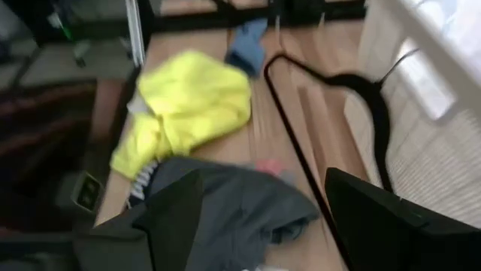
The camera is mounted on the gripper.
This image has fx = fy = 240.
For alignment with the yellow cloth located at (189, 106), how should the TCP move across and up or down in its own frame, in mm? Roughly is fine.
Left: 99 millimetres, down: 35 millimetres
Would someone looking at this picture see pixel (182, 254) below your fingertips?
Yes
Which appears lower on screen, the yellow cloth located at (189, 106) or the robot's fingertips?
The robot's fingertips
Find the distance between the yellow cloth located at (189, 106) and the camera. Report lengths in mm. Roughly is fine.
Roughly 379 millimetres
